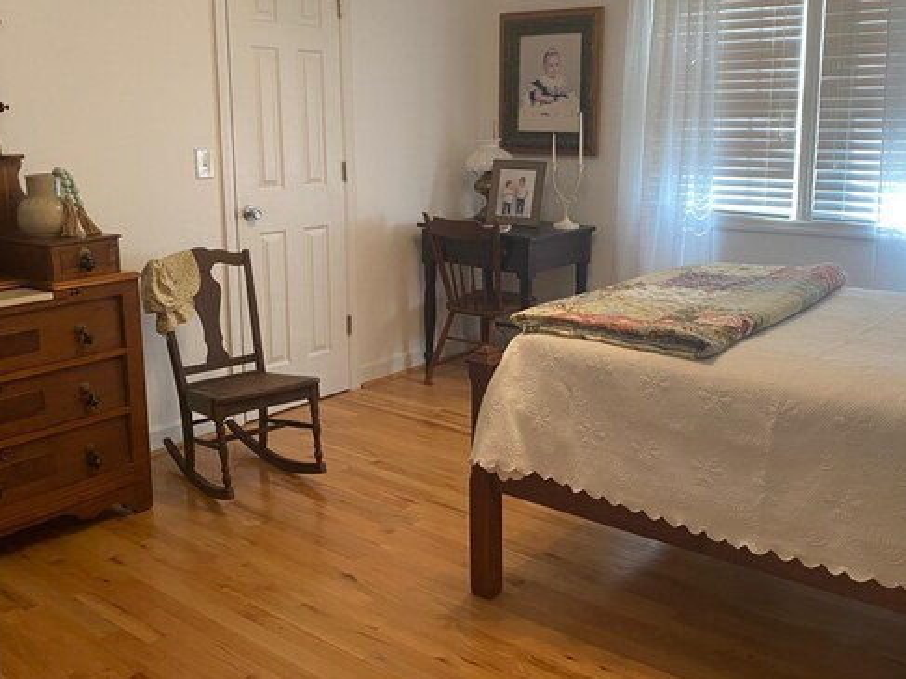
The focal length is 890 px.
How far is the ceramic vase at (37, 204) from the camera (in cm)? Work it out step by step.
Edges: (40, 173), (40, 236)
Real span ≈ 20.9 cm
Span in the image = 236 - 173 = 63 px
Distance = focal length * real span / span in the image = 890 * 20.9 / 63 = 295.3 cm
